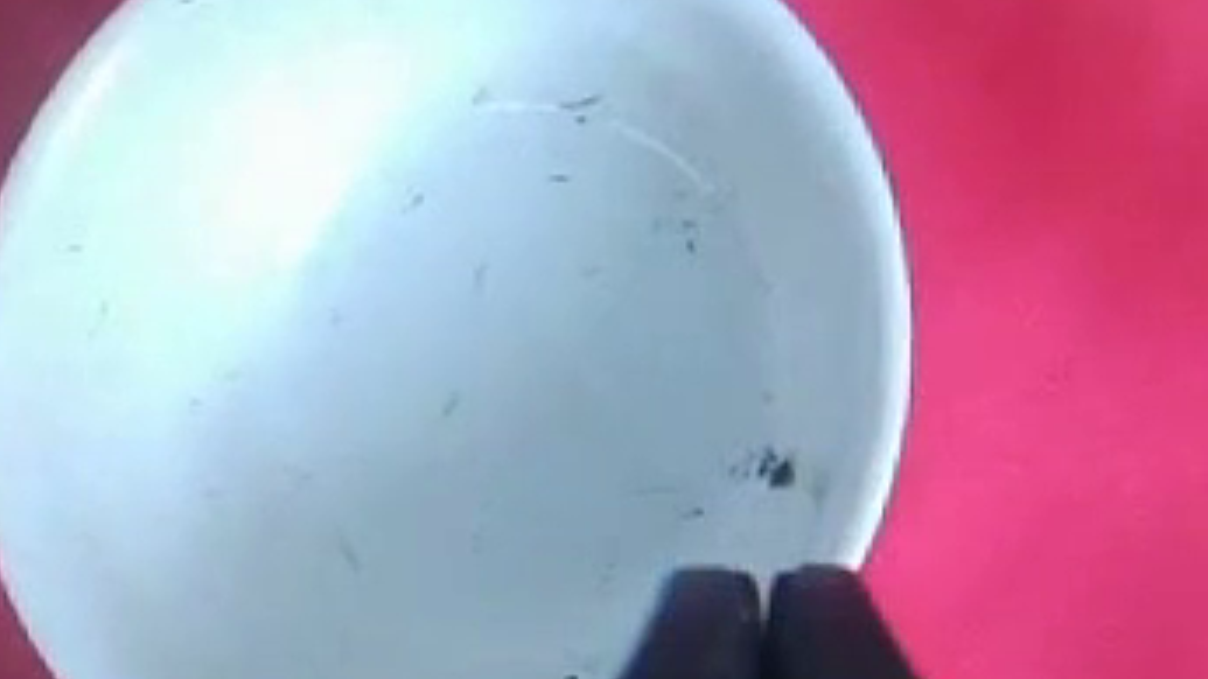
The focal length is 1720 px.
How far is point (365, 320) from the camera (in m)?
0.27
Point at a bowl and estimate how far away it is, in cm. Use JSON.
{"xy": [446, 274], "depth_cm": 27.3}
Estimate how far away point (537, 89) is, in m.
0.27
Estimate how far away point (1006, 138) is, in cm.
25.7
